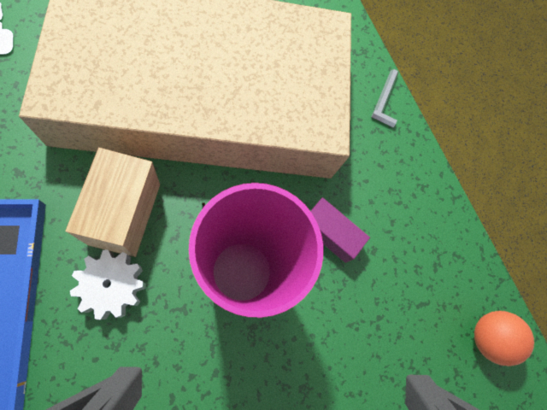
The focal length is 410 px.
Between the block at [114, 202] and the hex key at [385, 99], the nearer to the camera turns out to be the block.
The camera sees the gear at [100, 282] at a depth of 0.29 meters.
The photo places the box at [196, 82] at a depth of 0.30 meters.
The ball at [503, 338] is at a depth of 0.30 meters.
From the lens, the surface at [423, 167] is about 0.37 meters away.
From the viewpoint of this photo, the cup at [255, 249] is 0.32 meters away.
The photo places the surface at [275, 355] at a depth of 0.31 meters.
